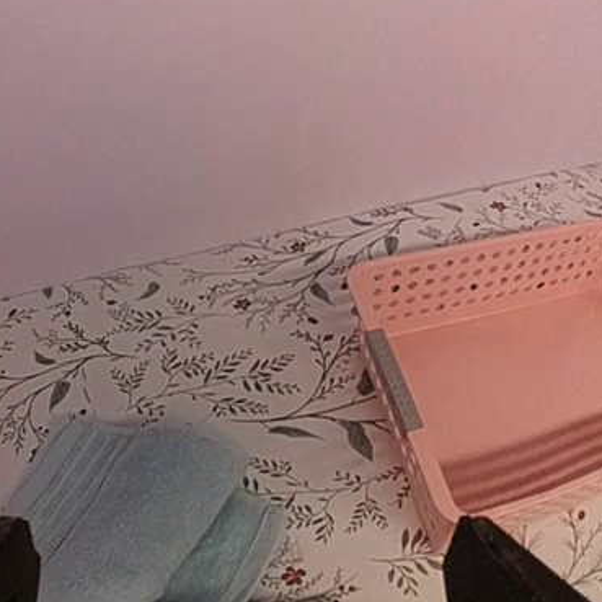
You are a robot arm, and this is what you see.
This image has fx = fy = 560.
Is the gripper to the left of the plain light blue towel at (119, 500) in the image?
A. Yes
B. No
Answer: B. No
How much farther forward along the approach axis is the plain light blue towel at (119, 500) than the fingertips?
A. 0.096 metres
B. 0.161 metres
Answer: B. 0.161 metres
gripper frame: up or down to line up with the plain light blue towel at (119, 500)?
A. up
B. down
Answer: B. down
